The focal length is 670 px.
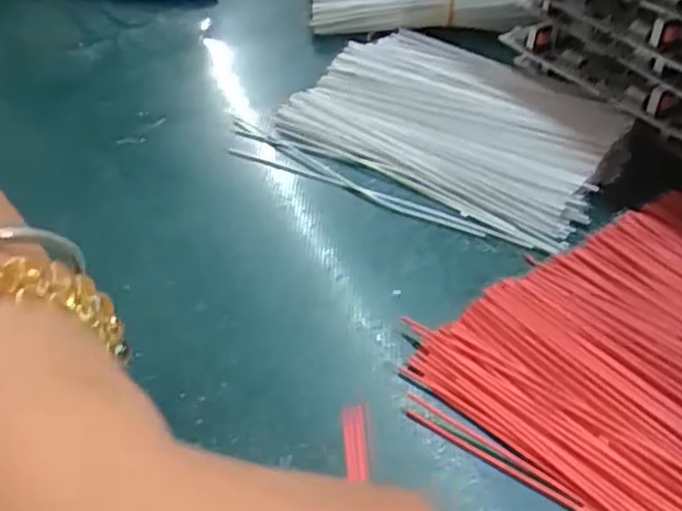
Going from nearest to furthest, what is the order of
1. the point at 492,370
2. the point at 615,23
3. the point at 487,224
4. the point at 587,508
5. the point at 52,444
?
1. the point at 52,444
2. the point at 587,508
3. the point at 492,370
4. the point at 487,224
5. the point at 615,23

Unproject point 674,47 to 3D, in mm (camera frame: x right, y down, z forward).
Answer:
(131, -81, 264)

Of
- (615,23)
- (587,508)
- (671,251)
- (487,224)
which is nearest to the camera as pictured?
(587,508)

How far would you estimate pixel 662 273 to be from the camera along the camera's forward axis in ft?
0.716

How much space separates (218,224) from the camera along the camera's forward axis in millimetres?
266

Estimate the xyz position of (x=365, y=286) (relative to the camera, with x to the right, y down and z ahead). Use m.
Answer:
(0.009, 0.011, 0.238)

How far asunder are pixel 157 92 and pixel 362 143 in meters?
0.113

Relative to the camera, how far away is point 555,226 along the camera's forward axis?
254 millimetres

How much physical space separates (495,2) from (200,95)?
0.521 feet

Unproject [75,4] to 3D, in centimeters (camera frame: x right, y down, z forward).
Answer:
(-17.0, -16.0, 43.1)

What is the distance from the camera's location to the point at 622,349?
7.81 inches

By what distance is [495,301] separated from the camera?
21.9 centimetres

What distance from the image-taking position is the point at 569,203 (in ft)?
0.844

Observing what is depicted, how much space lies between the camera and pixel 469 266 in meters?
0.248

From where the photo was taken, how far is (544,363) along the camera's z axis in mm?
202

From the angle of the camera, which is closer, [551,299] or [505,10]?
[551,299]

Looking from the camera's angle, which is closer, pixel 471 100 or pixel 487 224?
pixel 487 224

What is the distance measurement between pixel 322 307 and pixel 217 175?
9.2 cm

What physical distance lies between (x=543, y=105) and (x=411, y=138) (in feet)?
0.208

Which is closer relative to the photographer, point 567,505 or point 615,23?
point 567,505

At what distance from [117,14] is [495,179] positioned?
279mm

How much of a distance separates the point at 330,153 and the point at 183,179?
0.065m

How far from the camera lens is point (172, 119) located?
32.0 centimetres
